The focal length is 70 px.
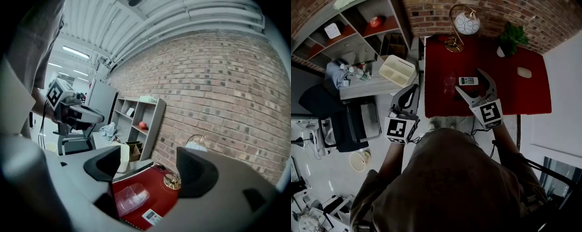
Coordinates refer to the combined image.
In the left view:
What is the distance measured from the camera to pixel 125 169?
0.383 meters

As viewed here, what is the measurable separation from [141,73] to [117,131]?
1060 millimetres

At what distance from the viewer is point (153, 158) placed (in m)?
0.638

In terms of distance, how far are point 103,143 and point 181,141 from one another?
0.787m

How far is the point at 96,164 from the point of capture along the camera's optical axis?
0.132ft

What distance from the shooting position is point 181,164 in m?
0.064

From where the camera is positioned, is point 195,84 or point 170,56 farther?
point 170,56

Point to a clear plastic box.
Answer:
[131, 199]

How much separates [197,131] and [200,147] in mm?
213

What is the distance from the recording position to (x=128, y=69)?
4.804 feet

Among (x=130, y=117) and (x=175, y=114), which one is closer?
(x=175, y=114)

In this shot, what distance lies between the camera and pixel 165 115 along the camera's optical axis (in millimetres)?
652

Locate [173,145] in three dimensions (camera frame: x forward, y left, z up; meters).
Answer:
(0.545, -0.222, -0.272)

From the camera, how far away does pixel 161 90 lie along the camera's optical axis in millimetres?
730

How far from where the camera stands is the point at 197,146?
0.273 meters

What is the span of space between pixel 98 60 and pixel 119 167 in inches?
149.89

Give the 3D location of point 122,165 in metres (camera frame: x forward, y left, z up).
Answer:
(0.359, 0.163, -0.325)

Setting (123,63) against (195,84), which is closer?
(195,84)
